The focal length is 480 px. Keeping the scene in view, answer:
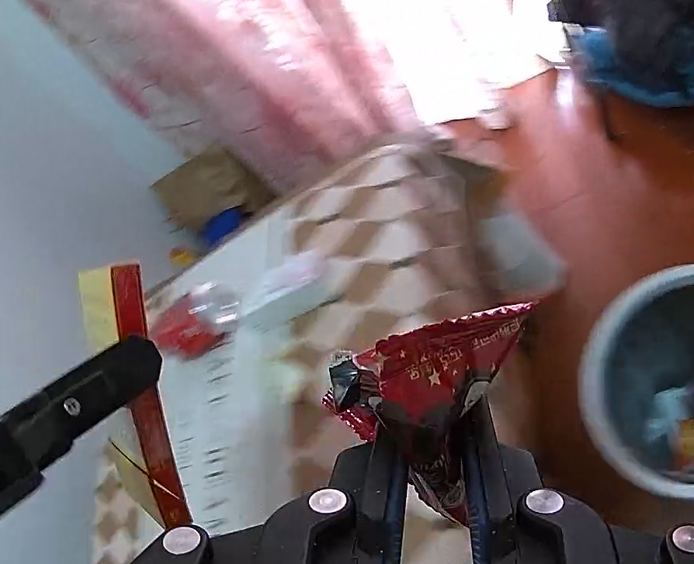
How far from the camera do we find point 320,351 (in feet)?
1.511

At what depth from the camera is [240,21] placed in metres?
0.892

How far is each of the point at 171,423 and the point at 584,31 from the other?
1.118m

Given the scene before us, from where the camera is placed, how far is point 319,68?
102.1cm

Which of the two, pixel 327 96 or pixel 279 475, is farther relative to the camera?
pixel 327 96

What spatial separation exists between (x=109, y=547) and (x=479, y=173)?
2.445 feet

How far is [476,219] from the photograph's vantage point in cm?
62.0

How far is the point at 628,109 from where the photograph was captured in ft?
2.982

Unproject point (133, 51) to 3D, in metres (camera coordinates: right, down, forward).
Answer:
(-0.560, -0.564, 1.015)

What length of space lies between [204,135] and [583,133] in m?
1.023

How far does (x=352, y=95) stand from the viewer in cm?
108.5

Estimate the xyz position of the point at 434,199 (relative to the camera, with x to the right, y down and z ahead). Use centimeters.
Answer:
(10.0, -9.5, 54.2)

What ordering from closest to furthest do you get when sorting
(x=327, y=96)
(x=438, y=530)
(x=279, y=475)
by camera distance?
(x=438, y=530)
(x=279, y=475)
(x=327, y=96)

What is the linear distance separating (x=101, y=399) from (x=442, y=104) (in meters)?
1.160

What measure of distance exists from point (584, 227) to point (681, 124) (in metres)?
0.345

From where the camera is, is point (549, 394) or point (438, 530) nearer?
point (438, 530)

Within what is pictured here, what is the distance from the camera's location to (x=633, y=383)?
0.511 metres

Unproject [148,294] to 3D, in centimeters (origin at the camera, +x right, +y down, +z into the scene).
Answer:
(-35.3, 2.1, 79.5)

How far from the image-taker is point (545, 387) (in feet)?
2.432

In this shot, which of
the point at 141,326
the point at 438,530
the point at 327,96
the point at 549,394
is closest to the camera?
the point at 141,326

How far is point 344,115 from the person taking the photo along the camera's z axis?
43.95 inches

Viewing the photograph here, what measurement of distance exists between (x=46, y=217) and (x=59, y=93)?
403 millimetres

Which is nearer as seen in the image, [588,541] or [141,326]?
[588,541]
